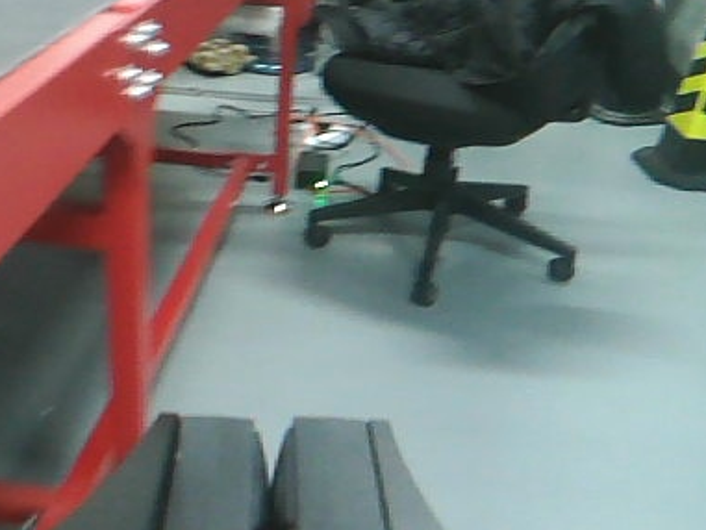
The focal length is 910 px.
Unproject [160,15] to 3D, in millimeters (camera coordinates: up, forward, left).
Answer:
(247, 896, 190)

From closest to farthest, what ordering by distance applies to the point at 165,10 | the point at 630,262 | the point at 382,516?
1. the point at 382,516
2. the point at 165,10
3. the point at 630,262

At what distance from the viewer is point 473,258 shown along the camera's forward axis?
2.296 m

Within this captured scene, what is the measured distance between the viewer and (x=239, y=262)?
2164 mm

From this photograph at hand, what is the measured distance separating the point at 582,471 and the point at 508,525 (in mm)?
210

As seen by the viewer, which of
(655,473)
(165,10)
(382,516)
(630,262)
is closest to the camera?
(382,516)

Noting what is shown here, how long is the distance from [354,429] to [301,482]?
1.4 cm

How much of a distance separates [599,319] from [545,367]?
266 millimetres

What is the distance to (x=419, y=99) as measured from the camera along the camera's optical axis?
1.863 m

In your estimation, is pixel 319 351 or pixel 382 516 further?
pixel 319 351

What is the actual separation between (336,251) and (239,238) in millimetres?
246

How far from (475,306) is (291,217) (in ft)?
1.986

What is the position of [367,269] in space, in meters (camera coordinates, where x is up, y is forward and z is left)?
(-0.011, 2.193, -0.035)

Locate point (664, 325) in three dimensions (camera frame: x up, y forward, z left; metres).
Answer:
(-0.131, 2.071, -0.666)

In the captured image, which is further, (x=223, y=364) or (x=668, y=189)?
(x=668, y=189)

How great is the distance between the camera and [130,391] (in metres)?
1.088

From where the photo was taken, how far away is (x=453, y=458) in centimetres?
158.7

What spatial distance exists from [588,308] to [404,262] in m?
0.427

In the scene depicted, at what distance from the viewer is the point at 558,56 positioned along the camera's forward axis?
5.707 feet

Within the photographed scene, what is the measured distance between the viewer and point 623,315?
2.099m

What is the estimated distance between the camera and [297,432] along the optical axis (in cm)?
11.4

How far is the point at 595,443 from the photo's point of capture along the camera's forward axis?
1669 mm
